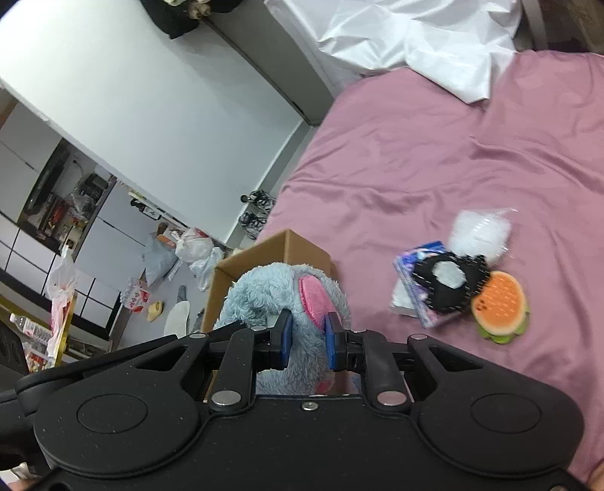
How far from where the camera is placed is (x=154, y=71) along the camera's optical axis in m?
1.010

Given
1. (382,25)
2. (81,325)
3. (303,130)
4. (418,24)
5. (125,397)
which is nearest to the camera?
(125,397)

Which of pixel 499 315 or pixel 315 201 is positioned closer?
pixel 499 315

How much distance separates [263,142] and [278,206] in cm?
111.5

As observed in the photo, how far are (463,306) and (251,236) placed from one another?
4.074ft

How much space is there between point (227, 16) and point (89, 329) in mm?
3025

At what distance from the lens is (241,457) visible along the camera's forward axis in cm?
3.9

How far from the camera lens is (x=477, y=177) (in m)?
0.282

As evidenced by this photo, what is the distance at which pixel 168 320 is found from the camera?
5.220ft

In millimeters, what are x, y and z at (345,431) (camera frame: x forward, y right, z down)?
(47, 7, 36)

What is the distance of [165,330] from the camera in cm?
156.7

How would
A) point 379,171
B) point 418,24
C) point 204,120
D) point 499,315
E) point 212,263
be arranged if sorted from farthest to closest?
point 212,263
point 204,120
point 418,24
point 379,171
point 499,315

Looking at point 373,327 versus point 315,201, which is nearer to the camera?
point 373,327

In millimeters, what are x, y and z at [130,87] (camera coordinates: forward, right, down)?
(960, -837, -751)

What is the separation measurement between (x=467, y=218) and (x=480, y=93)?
221 mm

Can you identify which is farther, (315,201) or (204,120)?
(204,120)

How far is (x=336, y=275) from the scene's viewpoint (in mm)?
364

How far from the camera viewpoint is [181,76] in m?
1.108

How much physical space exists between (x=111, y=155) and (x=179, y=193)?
1.307 feet

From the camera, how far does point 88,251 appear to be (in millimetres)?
1864

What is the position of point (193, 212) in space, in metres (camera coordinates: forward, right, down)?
(1.327, -0.580, -0.180)

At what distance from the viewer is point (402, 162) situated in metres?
0.377

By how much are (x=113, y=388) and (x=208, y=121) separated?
57.98 inches
